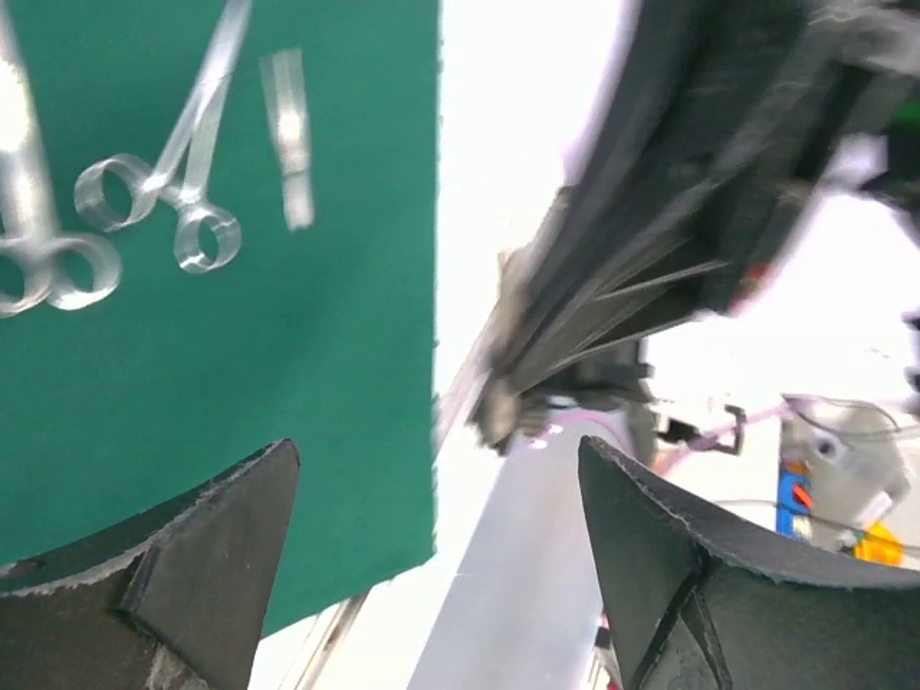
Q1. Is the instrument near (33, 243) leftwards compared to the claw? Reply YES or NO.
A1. YES

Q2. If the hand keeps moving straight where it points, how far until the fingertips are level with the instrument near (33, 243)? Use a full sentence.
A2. The forward offset of the instrument near (33, 243) from the gripper's fingertips along the approach axis is 10.5 cm.

